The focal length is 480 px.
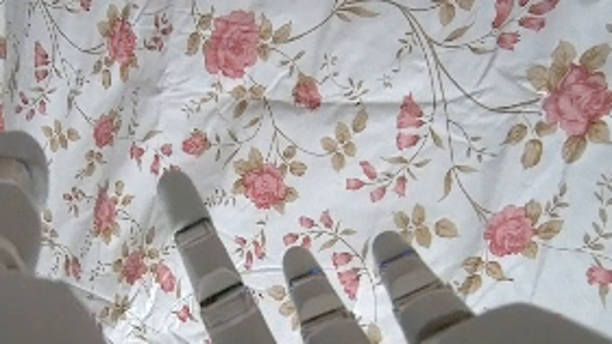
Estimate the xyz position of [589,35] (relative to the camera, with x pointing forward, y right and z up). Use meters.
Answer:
(0.557, 0.259, 0.111)

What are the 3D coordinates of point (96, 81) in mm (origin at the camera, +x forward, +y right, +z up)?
(759, -338, 134)

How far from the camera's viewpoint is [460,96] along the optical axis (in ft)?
1.935

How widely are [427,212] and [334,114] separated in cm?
15.6

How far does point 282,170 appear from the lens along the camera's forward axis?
2.126 feet

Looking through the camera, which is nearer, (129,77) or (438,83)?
(438,83)

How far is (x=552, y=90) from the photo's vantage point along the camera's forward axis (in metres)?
0.562

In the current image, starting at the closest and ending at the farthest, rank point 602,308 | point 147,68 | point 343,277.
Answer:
point 602,308 → point 343,277 → point 147,68

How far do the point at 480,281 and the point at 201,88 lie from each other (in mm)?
420

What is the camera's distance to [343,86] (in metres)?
0.634

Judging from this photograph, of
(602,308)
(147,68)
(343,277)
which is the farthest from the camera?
(147,68)

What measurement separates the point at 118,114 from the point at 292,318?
1.307 ft

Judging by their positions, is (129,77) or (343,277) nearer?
(343,277)

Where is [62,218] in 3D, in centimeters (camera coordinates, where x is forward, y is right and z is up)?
(77.7, -42.5, -7.0)

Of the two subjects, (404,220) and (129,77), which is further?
(129,77)

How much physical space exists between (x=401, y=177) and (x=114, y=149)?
0.433 meters

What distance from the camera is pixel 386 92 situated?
2.023 feet

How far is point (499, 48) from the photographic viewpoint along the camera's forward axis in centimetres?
57.9

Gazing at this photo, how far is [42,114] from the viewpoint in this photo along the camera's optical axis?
77.3 centimetres

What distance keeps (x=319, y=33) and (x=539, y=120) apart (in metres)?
0.257

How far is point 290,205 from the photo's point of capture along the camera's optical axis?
0.643m

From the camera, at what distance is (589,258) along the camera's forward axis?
0.544 m

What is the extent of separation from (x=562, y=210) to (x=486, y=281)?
9.5 centimetres
